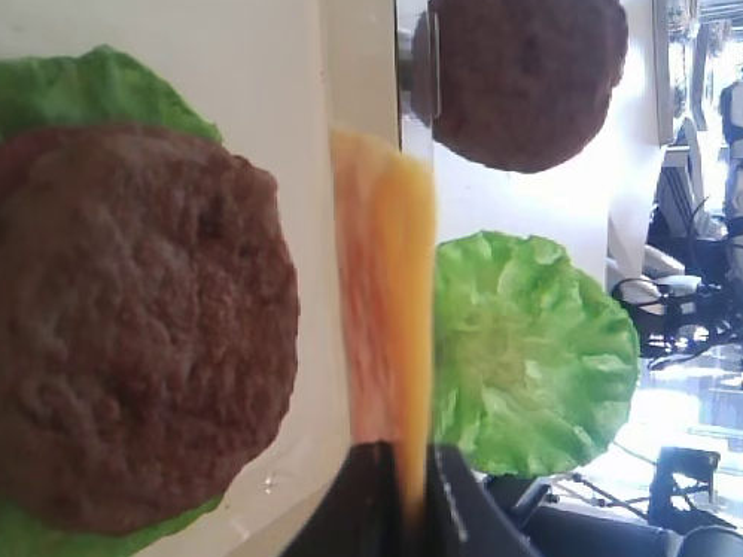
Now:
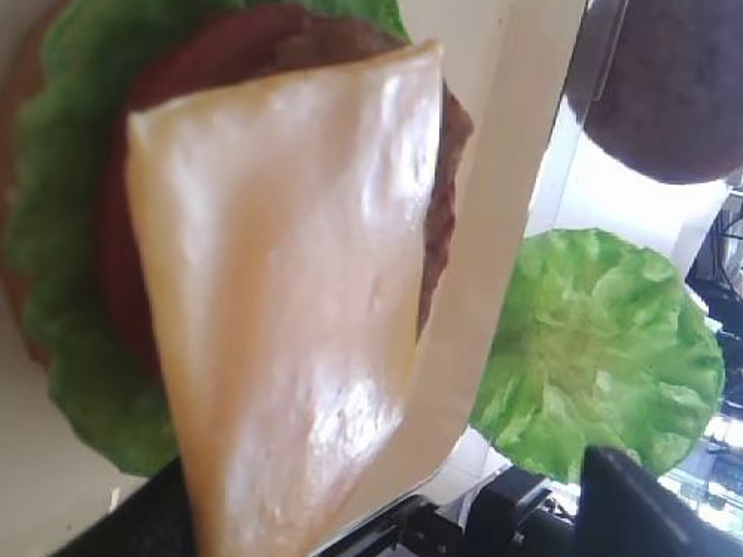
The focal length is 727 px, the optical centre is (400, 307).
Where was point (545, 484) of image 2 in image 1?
[540, 481]
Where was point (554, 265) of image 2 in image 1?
[455, 275]
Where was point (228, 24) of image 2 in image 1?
out of view
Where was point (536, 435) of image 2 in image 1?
[489, 438]
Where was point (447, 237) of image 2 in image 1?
[291, 286]
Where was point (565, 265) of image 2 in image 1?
[465, 272]
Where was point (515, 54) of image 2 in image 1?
[346, 96]
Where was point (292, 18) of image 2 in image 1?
[43, 141]
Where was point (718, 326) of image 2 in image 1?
[697, 281]
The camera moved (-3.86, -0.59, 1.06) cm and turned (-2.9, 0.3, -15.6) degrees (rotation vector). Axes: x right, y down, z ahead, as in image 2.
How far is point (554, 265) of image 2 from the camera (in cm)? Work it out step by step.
Match in image 1: (455, 275)
Lens distortion: small
Without the rotation = (455, 275) rotated by (2.9, -0.3, 15.6) degrees = (463, 254)
Shift in x = 463 - 554 = -91 px
Pixels from centre = 463 - 400 = 63 px
Depth = (focal length × move right - pixels from centre × move ahead) / shift = (727 × (-3.86) - 63 × 1.06) / (-91) = (-2806.22 - 66.78) / (-91) = -2873 / (-91) = 31.6 cm
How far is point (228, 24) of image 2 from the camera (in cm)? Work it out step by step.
Match in image 1: out of view, so can't triangulate
Estimated depth ≈ 12.1 cm
